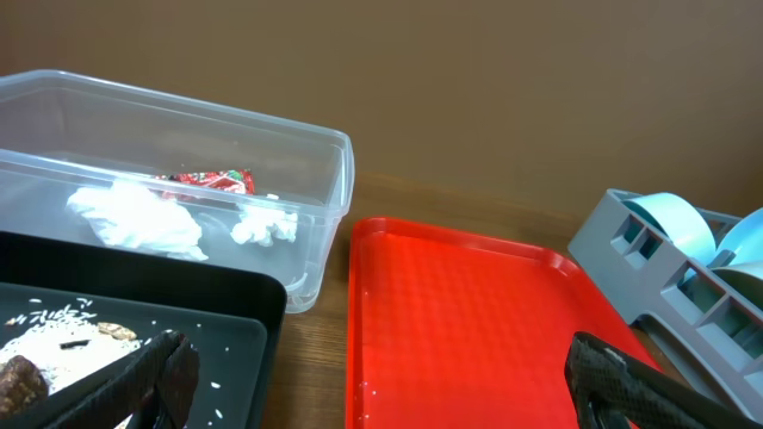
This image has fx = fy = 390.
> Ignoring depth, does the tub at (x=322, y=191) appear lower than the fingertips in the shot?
No.
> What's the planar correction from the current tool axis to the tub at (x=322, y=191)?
7.3cm to the left, 10.7cm down.
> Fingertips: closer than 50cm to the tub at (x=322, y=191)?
Yes.
